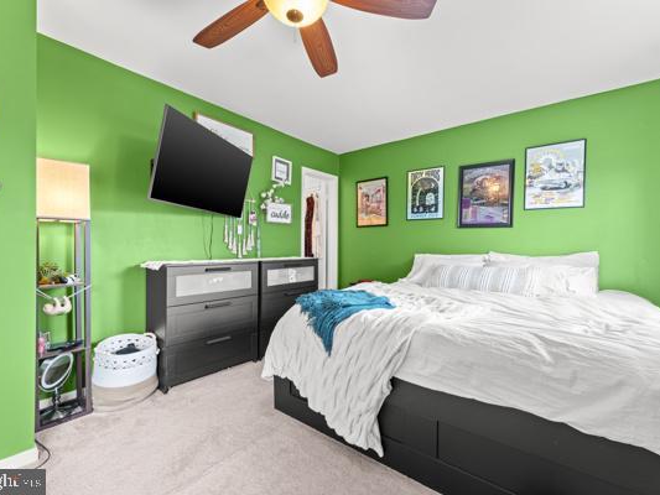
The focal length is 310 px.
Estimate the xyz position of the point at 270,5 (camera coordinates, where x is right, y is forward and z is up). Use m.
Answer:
(-0.27, 1.39, 1.09)

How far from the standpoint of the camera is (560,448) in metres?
1.04

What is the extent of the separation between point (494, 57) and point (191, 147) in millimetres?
2300

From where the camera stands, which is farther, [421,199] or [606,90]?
[421,199]

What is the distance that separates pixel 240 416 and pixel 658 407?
76.4 inches

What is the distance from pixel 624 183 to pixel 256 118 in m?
3.49

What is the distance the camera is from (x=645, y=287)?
2.51 m

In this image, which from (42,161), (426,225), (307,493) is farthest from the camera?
(426,225)

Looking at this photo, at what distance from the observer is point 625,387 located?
0.93 metres

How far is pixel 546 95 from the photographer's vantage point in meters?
2.73

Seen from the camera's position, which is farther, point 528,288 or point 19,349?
point 528,288

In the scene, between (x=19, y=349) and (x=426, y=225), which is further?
(x=426, y=225)

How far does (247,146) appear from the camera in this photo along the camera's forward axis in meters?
3.27

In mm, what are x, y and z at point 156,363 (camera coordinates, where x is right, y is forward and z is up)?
(-1286, 2311, -862)

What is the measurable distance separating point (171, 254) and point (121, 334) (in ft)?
2.38

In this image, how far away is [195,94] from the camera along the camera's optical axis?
2827mm

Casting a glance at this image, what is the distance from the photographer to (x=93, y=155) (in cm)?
229

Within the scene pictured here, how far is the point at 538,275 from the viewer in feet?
8.06

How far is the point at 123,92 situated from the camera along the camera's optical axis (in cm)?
243

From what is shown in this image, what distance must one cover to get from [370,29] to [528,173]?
6.97ft

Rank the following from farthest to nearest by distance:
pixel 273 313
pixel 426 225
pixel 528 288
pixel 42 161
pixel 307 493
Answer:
pixel 426 225 → pixel 273 313 → pixel 528 288 → pixel 42 161 → pixel 307 493

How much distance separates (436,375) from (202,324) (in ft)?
6.27

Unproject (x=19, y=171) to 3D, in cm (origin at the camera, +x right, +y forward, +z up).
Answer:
(-149, 151, 36)
